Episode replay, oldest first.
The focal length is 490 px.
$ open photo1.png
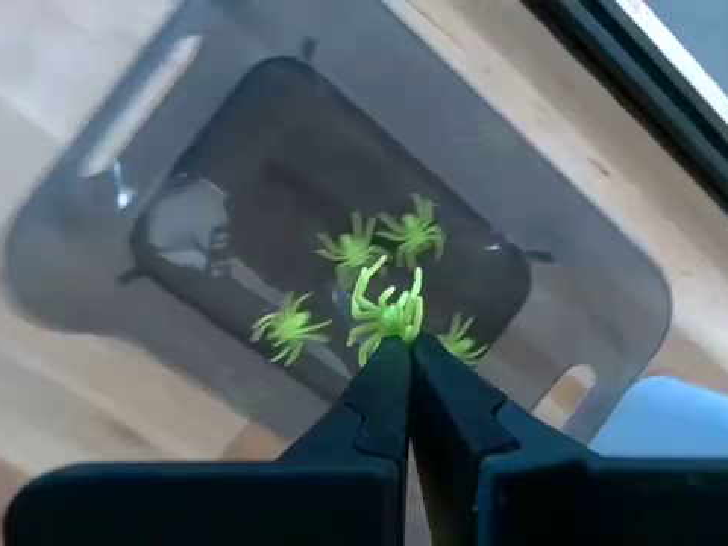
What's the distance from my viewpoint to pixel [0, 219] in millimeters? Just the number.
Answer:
209
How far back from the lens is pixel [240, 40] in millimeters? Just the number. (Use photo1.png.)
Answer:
212
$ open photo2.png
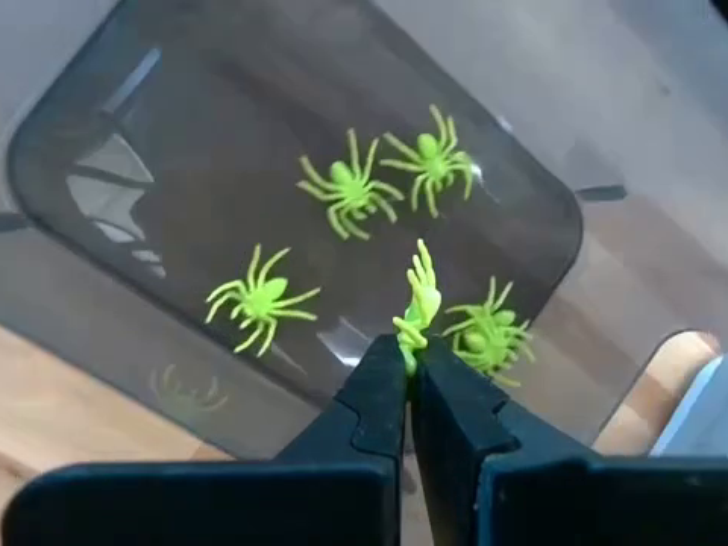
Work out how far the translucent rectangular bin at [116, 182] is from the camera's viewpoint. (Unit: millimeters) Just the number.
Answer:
149
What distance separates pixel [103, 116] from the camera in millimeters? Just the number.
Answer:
145
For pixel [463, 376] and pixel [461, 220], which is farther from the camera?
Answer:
pixel [461, 220]
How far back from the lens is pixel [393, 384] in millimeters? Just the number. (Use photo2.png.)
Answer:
80
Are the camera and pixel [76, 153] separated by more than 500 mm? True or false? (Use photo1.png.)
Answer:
False.
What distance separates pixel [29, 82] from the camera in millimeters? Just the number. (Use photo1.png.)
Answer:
202
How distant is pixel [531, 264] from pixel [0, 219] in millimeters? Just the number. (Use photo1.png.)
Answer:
247
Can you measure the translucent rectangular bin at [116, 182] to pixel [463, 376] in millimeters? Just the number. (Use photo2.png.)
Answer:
122
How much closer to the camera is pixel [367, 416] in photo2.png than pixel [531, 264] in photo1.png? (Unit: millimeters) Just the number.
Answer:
184
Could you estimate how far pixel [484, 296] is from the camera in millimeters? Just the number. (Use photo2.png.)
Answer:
185
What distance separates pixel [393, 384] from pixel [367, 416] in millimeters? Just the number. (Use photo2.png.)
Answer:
12
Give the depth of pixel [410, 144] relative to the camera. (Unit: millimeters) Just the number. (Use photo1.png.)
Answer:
233
